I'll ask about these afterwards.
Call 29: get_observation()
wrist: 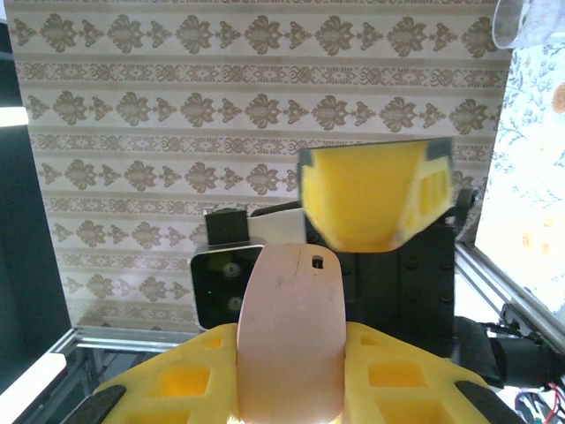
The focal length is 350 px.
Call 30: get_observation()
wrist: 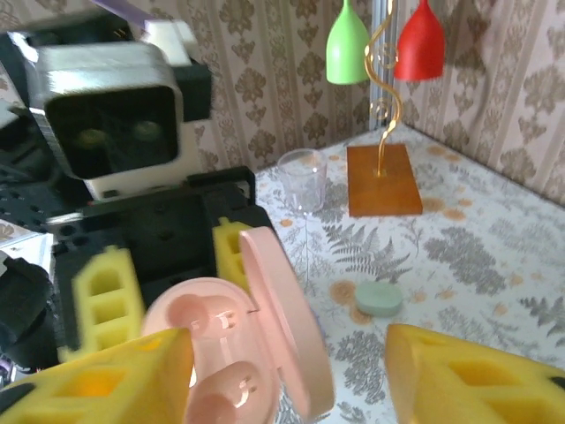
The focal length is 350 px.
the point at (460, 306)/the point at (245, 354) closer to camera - The point at (245, 354).
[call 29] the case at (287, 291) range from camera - 89 mm.
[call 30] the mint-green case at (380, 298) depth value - 432 mm.
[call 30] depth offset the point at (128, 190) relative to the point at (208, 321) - 39 mm.
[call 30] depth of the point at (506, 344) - 391 mm.
